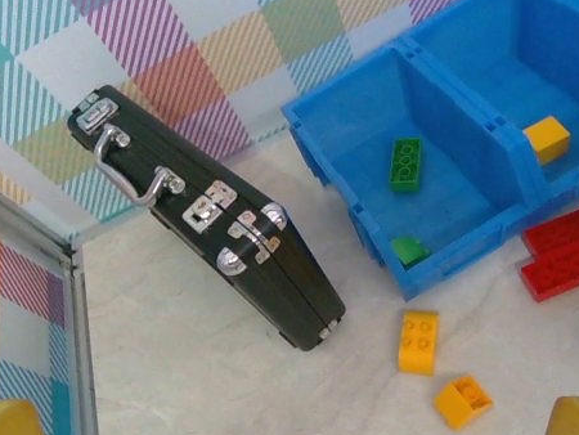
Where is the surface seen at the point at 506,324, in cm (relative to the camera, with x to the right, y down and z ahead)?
(20.6, 10.2, 47.5)

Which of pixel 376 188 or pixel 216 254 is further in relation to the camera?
pixel 376 188

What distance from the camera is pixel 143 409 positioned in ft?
1.820

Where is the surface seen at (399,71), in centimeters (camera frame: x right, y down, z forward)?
(12.6, -16.7, 58.3)

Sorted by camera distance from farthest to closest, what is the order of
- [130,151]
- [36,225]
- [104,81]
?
[36,225] → [104,81] → [130,151]

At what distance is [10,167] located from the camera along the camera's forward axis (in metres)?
0.646

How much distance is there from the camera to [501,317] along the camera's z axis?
48.1 centimetres

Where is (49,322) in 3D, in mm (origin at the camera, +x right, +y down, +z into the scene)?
(-332, 145, 691)

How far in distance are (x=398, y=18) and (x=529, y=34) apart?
0.537 ft

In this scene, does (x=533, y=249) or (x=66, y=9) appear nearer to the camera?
(x=533, y=249)

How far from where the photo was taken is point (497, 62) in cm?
62.9

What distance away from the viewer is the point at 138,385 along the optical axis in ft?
1.880

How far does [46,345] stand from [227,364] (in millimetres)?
280

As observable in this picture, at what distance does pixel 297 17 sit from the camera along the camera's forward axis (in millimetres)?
620

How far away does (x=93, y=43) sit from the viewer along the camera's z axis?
0.565 m

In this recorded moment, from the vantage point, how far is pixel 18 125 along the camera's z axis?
0.608 metres

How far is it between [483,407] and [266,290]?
0.703 ft

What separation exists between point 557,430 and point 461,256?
415 millimetres

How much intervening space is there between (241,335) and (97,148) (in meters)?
0.252

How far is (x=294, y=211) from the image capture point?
2.076 feet

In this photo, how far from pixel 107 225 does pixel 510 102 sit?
571 mm

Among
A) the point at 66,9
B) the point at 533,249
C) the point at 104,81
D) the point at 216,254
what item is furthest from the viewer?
the point at 104,81

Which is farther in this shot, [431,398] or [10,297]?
[10,297]
